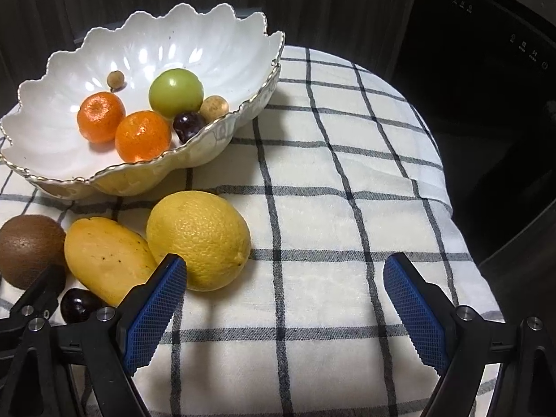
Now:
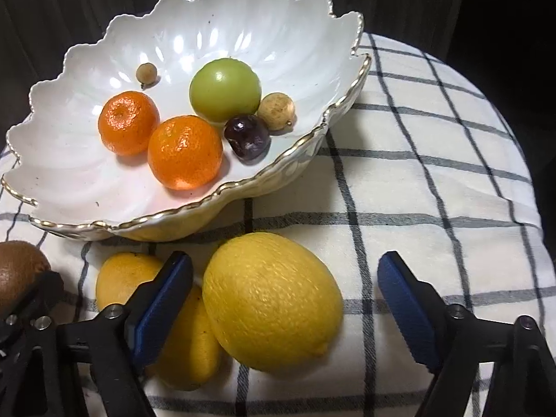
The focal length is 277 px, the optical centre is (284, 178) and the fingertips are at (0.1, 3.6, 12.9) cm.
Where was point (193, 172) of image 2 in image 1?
[148, 151]
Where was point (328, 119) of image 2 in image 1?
[242, 109]
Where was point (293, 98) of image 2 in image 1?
[228, 100]
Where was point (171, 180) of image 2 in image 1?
[132, 157]
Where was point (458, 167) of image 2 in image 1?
[366, 154]
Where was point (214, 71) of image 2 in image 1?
[168, 78]
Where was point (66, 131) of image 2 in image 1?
[49, 124]
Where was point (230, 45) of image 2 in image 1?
[185, 58]
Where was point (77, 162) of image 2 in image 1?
[58, 148]
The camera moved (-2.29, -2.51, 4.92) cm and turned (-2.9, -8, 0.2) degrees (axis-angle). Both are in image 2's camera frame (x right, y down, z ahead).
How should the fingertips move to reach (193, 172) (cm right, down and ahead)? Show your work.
Same point in image 1: (148, 151)
Lens distortion: too large to triangulate
Depth ≈ 14.6 cm
Right of the camera ≈ -5.0 cm
Down from the camera ≈ -0.3 cm
From the fingertips = (right, down, depth) − fingertips = (-5.0, -0.3, 14.6) − (0.1, 3.6, 12.9) = (-5.1, -3.9, 1.7) cm
If I closed now, would that point be between the fingertips? no
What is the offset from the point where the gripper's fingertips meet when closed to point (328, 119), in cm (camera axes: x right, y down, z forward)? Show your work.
Same point in image 1: (242, 109)
Lens distortion: small
With the camera's turn undone = (242, 109) rotated by (2.9, 8, -0.2) degrees = (280, 95)
Parallax in x = 280 − 328 = -48 px
Pixels from centre = 280 − 284 = -4 px
Depth = (focal length × move right − pixels from centre × move ahead) / parallax = (277 × (-2.29) − (-4) × 4.92) / (-48) = (-634.33 − (-19.68)) / (-48) = -614.65 / (-48) = 12.8 cm
Right of the camera = (x − centre x) × depth / focal length = (328 − 284) × 12.8 / 277 = 2.0 cm
Down from the camera = (y − centre y) × depth / focal length = (119 − 178) × 12.8 / 277 = -2.7 cm
From the fingertips = (right, down, depth) − fingertips = (2.0, -2.7, 12.8) − (0.1, 3.6, 12.9) = (1.9, -6.3, -0.1) cm
If I closed now, would that point be between the fingertips? no
